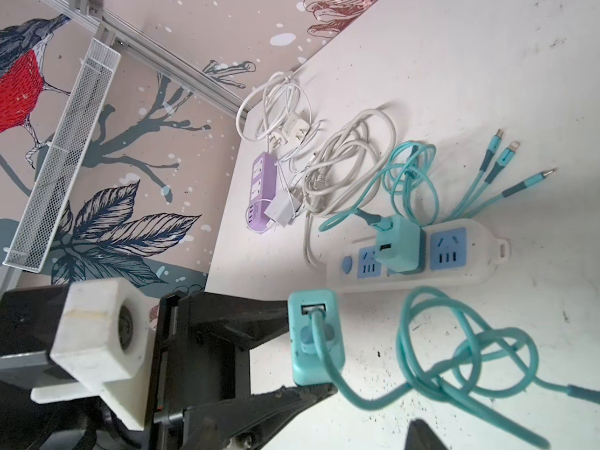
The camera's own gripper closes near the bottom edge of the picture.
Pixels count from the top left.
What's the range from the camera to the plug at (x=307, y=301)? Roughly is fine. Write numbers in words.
Sixteen centimetres.

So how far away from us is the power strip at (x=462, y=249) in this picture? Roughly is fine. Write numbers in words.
Twenty-seven centimetres.

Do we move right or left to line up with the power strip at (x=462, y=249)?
Right.

